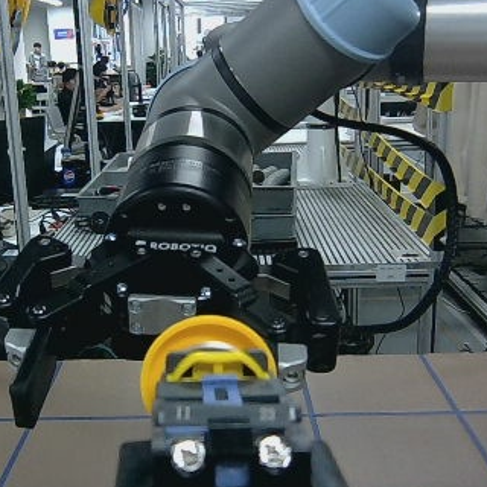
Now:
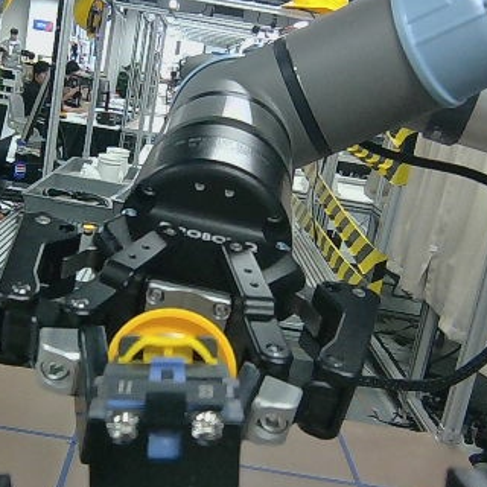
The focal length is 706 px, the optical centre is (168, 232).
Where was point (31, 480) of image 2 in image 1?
hidden
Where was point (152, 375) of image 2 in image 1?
moved
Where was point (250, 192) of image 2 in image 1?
moved
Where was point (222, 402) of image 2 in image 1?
moved
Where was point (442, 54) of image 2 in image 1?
moved
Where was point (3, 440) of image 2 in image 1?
[103, 429]
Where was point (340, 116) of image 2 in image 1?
moved
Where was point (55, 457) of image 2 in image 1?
hidden
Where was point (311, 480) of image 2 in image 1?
[408, 416]
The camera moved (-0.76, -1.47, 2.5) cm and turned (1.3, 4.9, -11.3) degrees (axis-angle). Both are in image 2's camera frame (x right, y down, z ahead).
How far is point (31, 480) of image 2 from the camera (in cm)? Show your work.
Match in image 1: hidden, so can't triangulate
Depth ~ 105.0 cm
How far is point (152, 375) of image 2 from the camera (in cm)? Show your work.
Match in image 1: it moved, so can't triangulate
Depth ~ 18.3 cm
